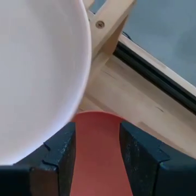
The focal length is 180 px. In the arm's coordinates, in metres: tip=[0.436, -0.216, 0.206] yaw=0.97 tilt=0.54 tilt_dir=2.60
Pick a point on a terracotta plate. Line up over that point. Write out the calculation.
Terracotta plate: pixel (96, 142)
Where the gripper would land: (91, 130)
Gap right in the picture: about 0.007 m
Gap up in the picture: about -0.022 m
Picture right, in the arm's axes = (cos(yaw), sin(yaw)) = (cos(0.97), sin(0.97)) = (0.565, 0.825)
Picture up, in the arm's axes = (-sin(yaw), cos(yaw)) = (-0.825, 0.565)
Move = gap right * picture right + gap up * picture up = 0.007 * (0.565, 0.825) + (-0.022) * (-0.825, 0.565) = (0.022, -0.007) m
Goal = tip + move = (0.436, -0.216) + (0.022, -0.007) = (0.458, -0.223) m
Distance to move = sqrt(0.022^2 + (-0.007)^2) = 0.023 m
Lined up before moving (within 0.02 m)? 0.023 >= 0.02, so no
